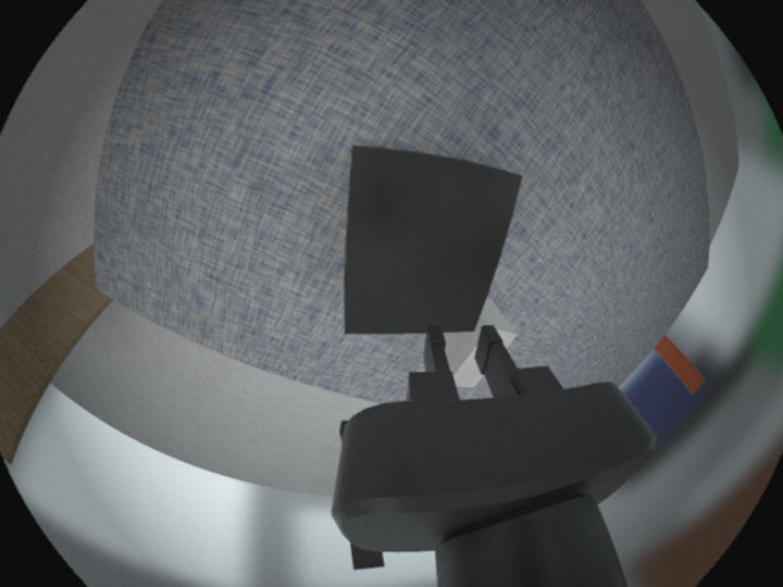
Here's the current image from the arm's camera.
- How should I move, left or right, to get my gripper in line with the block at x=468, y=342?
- Right.
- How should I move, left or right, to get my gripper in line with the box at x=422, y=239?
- Left.
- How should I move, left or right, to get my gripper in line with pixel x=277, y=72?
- Left.
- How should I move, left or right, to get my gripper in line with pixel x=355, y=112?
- Left.
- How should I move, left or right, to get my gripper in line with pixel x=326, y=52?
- Left.
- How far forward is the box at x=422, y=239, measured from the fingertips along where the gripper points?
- 97 mm.
